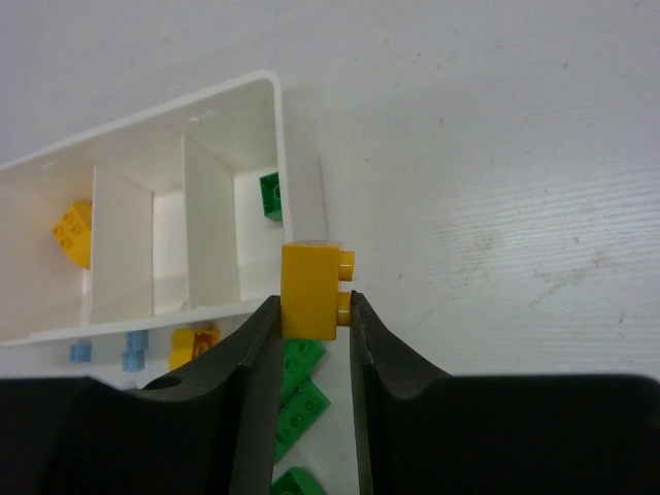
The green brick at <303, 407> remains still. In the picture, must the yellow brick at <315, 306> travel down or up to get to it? Down.
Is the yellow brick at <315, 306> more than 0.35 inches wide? Yep.
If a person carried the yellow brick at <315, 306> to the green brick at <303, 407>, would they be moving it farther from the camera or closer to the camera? Farther.
